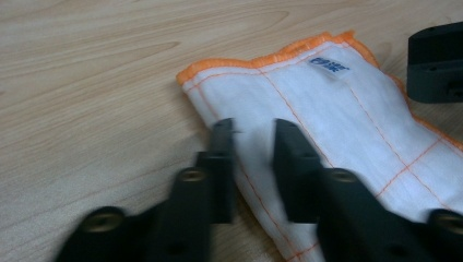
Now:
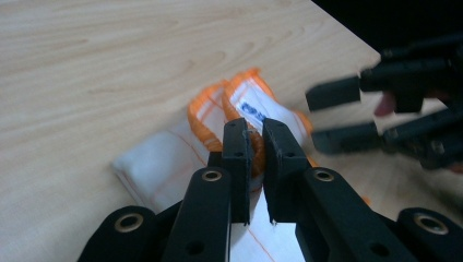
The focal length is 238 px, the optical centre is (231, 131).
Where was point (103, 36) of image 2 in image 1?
[198, 36]
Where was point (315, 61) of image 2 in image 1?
out of view
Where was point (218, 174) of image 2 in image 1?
on the gripper
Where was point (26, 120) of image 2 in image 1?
[106, 179]
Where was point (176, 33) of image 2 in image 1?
[289, 29]
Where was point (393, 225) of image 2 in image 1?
on the gripper
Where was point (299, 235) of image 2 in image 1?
on the gripper
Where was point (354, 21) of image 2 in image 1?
out of view
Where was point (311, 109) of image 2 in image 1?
moved
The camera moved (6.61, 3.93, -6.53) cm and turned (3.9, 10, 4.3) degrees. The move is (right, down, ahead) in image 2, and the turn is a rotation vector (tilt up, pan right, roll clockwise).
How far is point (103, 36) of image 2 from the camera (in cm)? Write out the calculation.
Match in image 1: (198, 36)
Lens distortion: small
Corrected for the turn = (198, 36) rotated by (-3.9, -10, -4.3) degrees = (149, 55)
Disparity in x = 149 - 103 = 46 px
Pixels from centre = 149 - 231 = -82 px
Depth = (focal length · move right - pixels from centre · move ahead) / disparity = (238 · 6.61 - (-82) · (-6.53)) / 46 = (1573.18 - 535.46) / 46 = 1037.72 / 46 = 22.6 cm
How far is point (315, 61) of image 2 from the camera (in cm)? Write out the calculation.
Match in image 1: out of view, so can't triangulate
Estimated depth ≈ 31.4 cm
